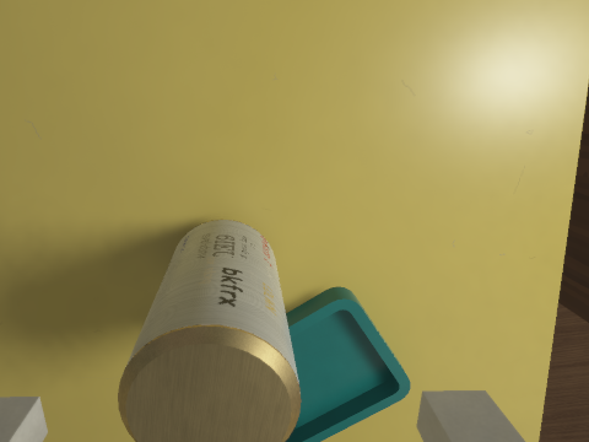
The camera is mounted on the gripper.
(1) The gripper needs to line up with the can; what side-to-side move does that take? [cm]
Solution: 0.8 cm to the left.
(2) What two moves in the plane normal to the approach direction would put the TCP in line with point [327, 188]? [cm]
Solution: 5.2 cm to the right / 0.7 cm up.
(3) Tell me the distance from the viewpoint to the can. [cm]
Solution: 12.8 cm.
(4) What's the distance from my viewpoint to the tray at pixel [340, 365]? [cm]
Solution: 27.5 cm.
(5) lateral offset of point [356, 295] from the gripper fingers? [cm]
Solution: 7.6 cm to the right.
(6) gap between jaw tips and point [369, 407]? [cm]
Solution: 22.4 cm.
